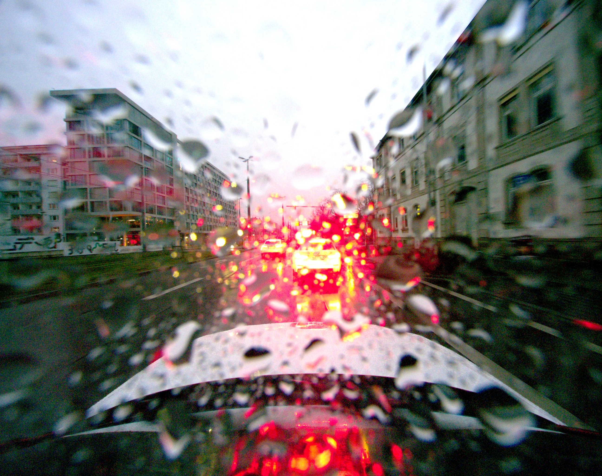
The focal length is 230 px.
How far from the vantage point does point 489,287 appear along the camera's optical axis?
249 inches

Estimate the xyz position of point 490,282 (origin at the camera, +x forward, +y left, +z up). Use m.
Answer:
(6.78, -5.59, -1.37)

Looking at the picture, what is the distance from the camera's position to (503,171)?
35.5 ft

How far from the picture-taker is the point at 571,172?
805cm

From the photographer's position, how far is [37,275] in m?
11.9

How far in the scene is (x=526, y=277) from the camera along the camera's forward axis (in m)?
6.86

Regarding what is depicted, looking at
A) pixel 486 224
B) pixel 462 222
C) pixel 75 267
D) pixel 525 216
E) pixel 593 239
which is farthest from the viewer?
pixel 75 267

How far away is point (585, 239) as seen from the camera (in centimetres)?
765

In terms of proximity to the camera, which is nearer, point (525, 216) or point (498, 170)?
point (525, 216)

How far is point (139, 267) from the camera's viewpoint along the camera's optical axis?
1307cm

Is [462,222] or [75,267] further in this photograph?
[75,267]

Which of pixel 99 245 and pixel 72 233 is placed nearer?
pixel 99 245

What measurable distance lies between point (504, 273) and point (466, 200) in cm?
789

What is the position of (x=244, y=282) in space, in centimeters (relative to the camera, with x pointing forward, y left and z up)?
(798, 215, -160)

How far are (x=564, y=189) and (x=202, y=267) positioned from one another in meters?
15.9

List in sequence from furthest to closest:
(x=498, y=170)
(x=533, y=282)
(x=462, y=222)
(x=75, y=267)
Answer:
(x=75, y=267) > (x=462, y=222) > (x=498, y=170) > (x=533, y=282)

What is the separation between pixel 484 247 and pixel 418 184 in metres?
8.37

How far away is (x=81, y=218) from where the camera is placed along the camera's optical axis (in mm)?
56250

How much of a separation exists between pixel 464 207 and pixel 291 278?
12.9 m

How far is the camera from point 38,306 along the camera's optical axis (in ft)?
17.9

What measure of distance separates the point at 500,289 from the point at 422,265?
10.5 ft

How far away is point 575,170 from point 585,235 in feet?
7.57

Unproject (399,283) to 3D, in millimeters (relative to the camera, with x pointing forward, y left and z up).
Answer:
(7210, -3026, -1468)
